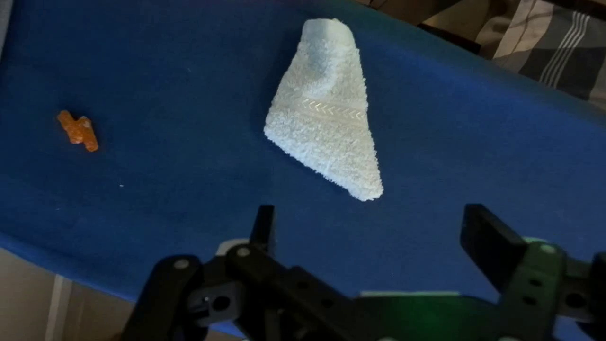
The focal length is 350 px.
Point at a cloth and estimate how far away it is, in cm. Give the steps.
Pixel: (326, 109)
Edges: (302, 30), (326, 179)
Apparent size = √((326 - 302)² + (179 - 30)²) = 151 px
True size ≈ 13.4 cm
Distance from the camera = focal length · true size / apparent size = 350 · 13.4 / 151 = 31.1 cm
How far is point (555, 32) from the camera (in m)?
0.679
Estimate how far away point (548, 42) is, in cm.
68.4
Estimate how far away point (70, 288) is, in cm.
133.3
